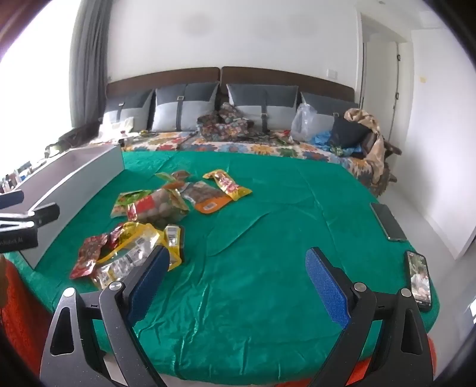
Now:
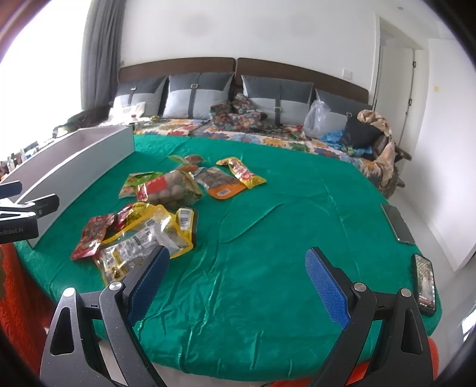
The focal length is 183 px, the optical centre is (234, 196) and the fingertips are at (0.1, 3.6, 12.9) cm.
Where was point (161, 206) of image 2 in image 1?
[149, 225]
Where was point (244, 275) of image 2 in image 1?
[231, 285]
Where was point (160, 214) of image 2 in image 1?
[149, 232]
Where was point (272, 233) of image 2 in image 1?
[258, 243]
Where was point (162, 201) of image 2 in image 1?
[151, 219]
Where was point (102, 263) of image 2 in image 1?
[99, 281]
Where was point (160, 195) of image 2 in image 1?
[148, 214]
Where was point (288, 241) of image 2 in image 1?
[274, 249]
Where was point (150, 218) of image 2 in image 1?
[140, 237]
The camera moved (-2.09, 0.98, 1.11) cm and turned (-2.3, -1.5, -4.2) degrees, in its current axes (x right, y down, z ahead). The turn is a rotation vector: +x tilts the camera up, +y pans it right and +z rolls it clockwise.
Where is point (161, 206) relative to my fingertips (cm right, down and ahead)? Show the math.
Same point in image 1: (149, 225)
Lens distortion: small
With the camera's turn undone = (149, 225) rotated by (2.3, 1.5, 4.2) degrees = (154, 211)
Shift in x = 154 - 161 = -7 px, too small to triangulate
Depth ≈ 28.4 cm
Right of the camera ≈ -12.1 cm
Down from the camera ≈ 1.7 cm
From the fingertips = (right, down, depth) - fingertips = (-12.1, 1.7, 28.4) - (0.1, 3.6, 12.9) = (-12.2, -1.9, 15.5) cm
Between the fingers? no
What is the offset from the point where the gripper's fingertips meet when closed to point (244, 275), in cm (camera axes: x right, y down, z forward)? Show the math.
Same point in image 1: (231, 285)
Lens distortion: too large to triangulate
Depth ≈ 23.3 cm
Right of the camera ≈ 1.3 cm
Down from the camera ≈ 10.8 cm
From the fingertips = (right, down, depth) - fingertips = (1.3, 10.8, 23.3) - (0.1, 3.6, 12.9) = (1.2, 7.2, 10.4) cm
Between the fingers? no
